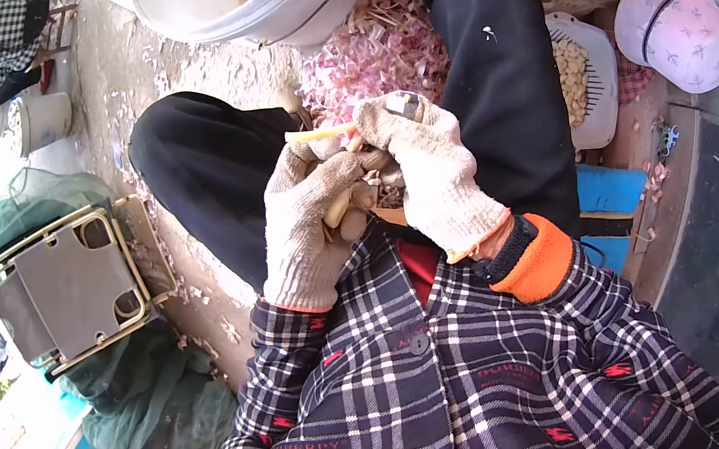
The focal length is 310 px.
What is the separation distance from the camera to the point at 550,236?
200 millimetres

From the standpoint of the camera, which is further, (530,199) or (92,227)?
(92,227)

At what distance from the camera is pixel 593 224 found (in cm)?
43.9

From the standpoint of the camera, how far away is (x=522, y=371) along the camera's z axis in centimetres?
14.7

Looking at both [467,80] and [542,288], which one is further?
[467,80]

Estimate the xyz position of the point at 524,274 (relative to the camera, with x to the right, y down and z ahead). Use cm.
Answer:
(12.0, 3.8, 20.2)

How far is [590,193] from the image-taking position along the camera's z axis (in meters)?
0.42

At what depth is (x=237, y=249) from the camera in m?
0.31

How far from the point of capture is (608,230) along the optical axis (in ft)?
1.42

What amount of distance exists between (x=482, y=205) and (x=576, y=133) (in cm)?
55.3

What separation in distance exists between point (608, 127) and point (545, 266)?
523mm

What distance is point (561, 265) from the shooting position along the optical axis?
0.642ft

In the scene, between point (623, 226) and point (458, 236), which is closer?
point (458, 236)

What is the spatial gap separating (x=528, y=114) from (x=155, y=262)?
1.46 meters

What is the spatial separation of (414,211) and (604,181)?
40.9cm

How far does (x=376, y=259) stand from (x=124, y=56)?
1.19 metres

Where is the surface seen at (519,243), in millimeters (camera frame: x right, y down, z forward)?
(118, 14, 206)

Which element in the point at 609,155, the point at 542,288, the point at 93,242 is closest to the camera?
the point at 542,288

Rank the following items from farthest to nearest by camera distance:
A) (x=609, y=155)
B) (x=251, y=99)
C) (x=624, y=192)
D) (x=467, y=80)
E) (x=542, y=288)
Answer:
(x=251, y=99), (x=609, y=155), (x=624, y=192), (x=467, y=80), (x=542, y=288)

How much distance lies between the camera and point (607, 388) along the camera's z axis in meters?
0.11

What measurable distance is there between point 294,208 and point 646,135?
699 millimetres

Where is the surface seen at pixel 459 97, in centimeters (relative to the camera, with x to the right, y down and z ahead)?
(10.1, -12.9, 28.3)

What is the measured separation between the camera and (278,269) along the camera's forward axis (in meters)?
0.23
